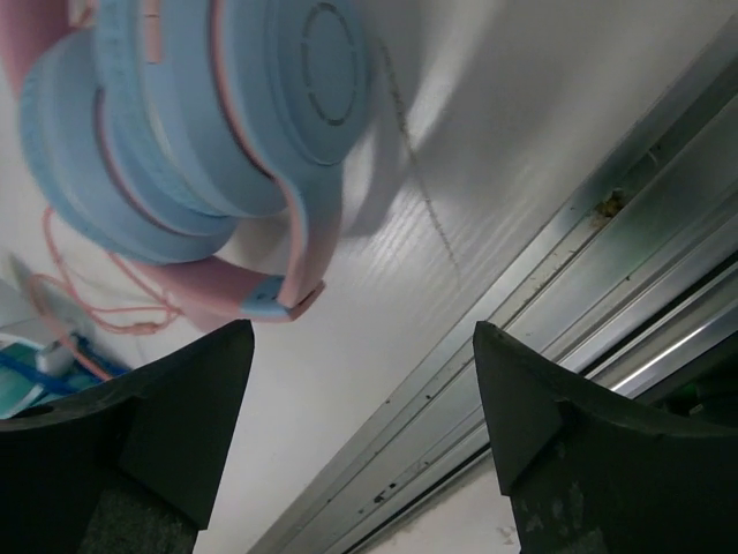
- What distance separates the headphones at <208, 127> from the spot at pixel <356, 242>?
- 9.6 cm
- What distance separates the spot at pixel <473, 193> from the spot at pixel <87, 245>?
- 25.4 cm
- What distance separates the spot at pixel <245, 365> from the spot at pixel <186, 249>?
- 5.9 cm
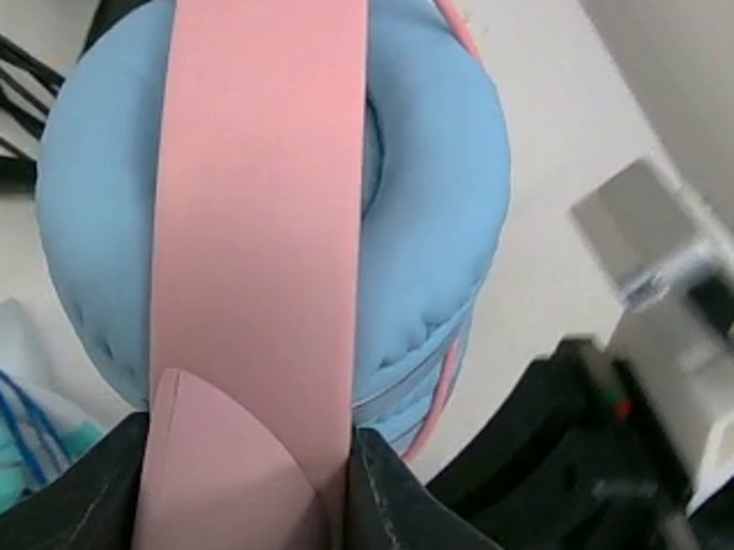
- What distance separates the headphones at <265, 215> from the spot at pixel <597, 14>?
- 68.3 cm
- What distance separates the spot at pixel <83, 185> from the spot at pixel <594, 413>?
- 16.6 cm
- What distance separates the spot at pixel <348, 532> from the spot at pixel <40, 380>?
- 26.2 cm
